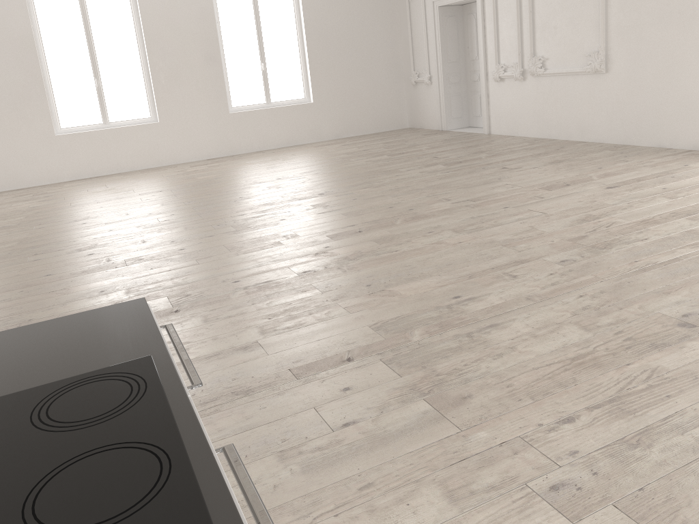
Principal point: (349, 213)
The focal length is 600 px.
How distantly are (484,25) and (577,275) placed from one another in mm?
7760

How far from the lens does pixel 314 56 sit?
488 inches

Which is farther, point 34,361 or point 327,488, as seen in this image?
point 327,488

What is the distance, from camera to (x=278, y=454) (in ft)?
7.72

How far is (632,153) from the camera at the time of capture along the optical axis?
770 centimetres

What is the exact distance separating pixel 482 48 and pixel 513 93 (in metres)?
1.08

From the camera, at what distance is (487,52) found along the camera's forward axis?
35.0 ft

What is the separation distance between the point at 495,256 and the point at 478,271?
1.09 feet

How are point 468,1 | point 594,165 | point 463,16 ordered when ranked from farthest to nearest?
point 463,16 > point 468,1 > point 594,165

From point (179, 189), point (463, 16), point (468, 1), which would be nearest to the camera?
point (179, 189)

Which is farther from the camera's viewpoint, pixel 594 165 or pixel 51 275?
pixel 594 165

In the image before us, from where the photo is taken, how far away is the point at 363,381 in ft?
9.29

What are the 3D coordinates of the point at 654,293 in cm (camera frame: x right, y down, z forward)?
(175, 45, 346)

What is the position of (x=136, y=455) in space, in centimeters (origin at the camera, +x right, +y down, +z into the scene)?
(-32, 37, 91)

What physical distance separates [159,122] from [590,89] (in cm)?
751

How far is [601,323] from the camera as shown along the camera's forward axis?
10.4 feet

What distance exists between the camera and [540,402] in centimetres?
251

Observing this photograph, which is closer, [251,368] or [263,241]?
[251,368]

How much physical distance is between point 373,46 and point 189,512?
41.9ft

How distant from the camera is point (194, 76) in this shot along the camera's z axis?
1144 cm

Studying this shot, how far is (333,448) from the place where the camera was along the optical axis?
2.35m

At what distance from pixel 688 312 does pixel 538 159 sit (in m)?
4.99

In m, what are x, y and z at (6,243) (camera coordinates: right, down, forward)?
(-3.64, 0.32, 6.41)
